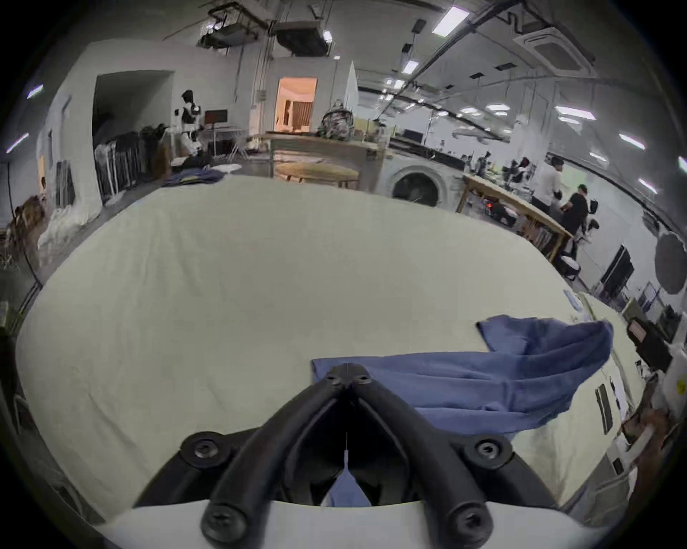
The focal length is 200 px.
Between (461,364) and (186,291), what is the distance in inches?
18.04

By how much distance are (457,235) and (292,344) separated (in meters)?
0.68

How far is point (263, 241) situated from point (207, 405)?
342mm

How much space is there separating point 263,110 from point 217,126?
1664mm

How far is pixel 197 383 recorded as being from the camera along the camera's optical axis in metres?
0.18

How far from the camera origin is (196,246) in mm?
364

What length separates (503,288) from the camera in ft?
1.50

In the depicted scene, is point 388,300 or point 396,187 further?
point 396,187

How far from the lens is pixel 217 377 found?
0.20m

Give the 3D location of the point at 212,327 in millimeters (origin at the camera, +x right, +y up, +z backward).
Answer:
(-187, -75, -245)

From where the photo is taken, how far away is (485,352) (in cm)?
27.7

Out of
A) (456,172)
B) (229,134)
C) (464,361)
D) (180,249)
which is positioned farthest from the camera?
(229,134)

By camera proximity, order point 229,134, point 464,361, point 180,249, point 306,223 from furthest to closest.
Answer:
point 229,134
point 306,223
point 180,249
point 464,361

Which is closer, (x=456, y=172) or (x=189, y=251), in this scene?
(x=189, y=251)

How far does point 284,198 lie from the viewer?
647 millimetres

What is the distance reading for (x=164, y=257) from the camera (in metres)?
0.32

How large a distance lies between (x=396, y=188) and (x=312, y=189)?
0.80m

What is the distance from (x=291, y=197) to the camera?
0.66m

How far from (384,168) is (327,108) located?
518.2 cm

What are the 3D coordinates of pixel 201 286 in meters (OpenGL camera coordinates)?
(-0.243, -0.020, -0.293)

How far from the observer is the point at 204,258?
342 millimetres

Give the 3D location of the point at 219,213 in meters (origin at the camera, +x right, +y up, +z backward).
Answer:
(-0.348, 0.171, -0.487)

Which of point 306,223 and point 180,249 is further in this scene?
point 306,223
